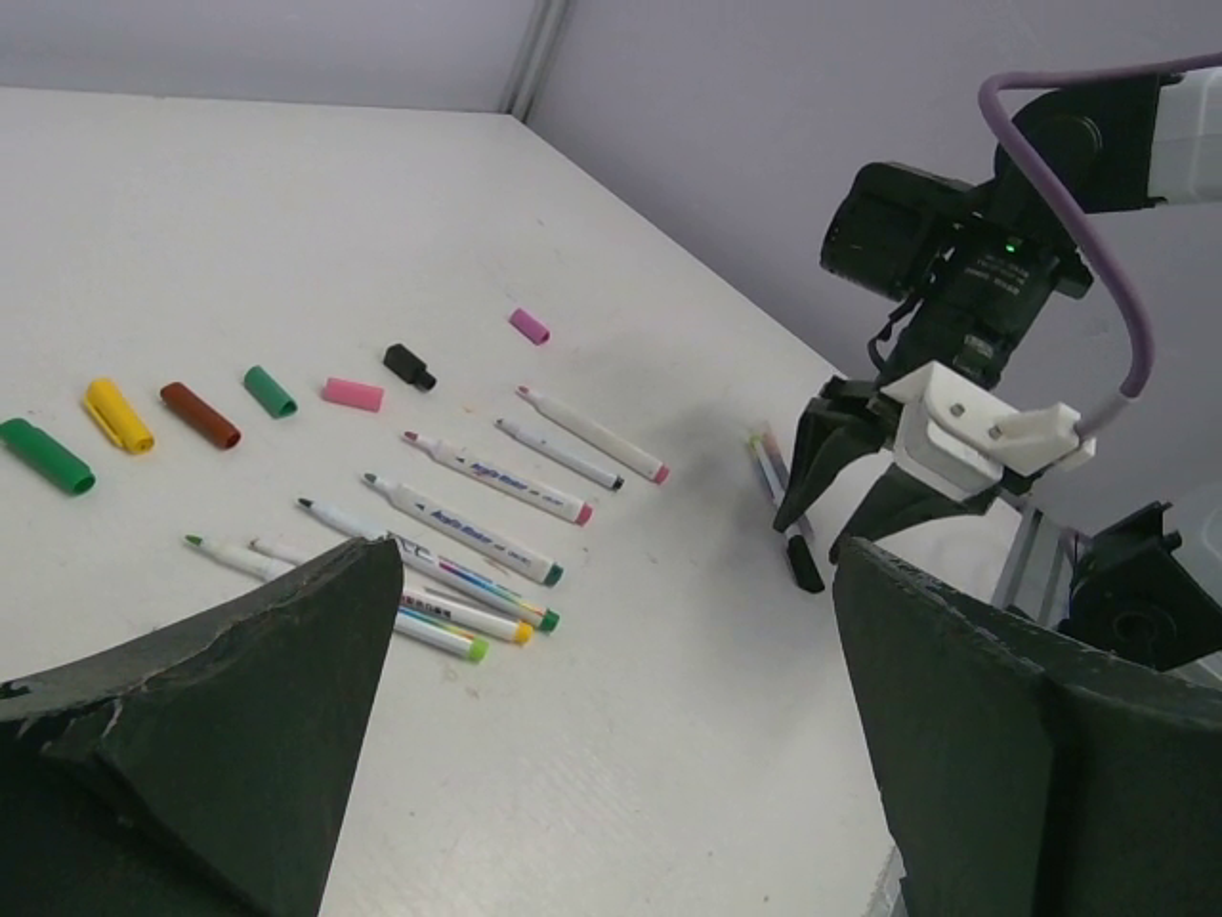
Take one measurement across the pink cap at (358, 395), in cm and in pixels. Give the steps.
Physical size ≈ 3.0 cm
Endpoints: (324, 387), (380, 400)
Size in pixels = √((380 - 324)² + (400 - 387)²) = 57 px
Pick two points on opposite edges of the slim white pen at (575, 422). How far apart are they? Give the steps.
Physical size ≈ 11.3 cm
Endpoints: (517, 387), (666, 477)
Size in pixels = √((666 - 517)² + (477 - 387)²) = 174 px
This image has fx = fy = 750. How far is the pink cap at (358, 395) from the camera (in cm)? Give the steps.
Distance from the camera = focal length × physical size / size in pixels = 750 × 3.0 / 57 = 39.5 cm
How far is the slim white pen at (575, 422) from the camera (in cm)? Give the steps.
Distance from the camera = focal length × physical size / size in pixels = 750 × 11.3 / 174 = 48.7 cm
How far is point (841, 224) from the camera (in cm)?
42.1
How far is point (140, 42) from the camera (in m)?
0.559
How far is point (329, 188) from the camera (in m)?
0.575
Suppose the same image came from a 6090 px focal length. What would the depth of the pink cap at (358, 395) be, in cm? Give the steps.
Distance from the camera = focal length × physical size / size in pixels = 6090 × 3.0 / 57 = 320.5 cm
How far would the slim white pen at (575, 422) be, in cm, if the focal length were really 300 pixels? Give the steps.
Distance from the camera = focal length × physical size / size in pixels = 300 × 11.3 / 174 = 19.5 cm
